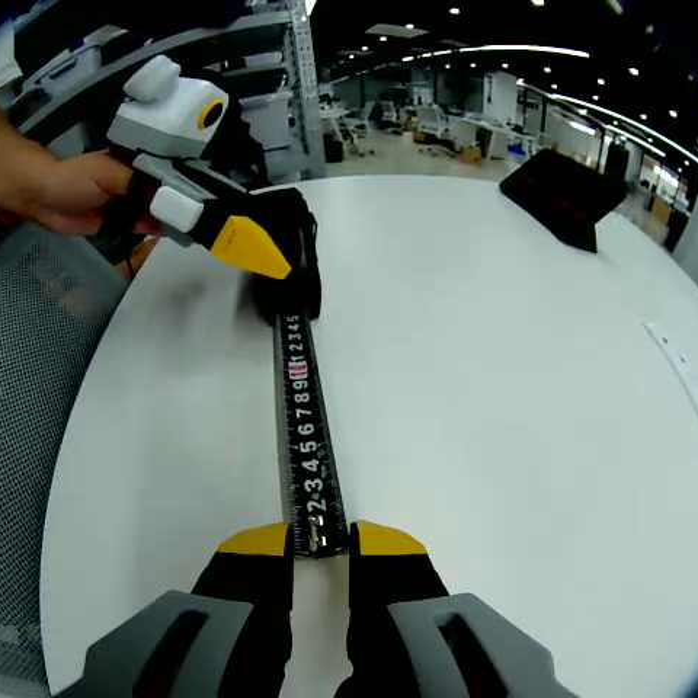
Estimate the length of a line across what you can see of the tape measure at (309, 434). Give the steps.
Physical size ~ 2.4 cm
Opposite edges: (279, 440), (329, 431)
Size in the image = sqrt((329 - 279)**2 + (440 - 431)**2) = 51 px
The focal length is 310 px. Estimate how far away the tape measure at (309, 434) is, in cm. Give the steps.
Distance from the camera = focal length * physical size / size in the image = 310 * 2.4 / 51 = 14.6 cm
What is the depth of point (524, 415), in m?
0.16
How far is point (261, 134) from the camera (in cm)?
89.6
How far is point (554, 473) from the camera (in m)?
0.13
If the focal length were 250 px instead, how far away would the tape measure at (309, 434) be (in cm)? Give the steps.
Distance from the camera = focal length * physical size / size in the image = 250 * 2.4 / 51 = 11.8 cm
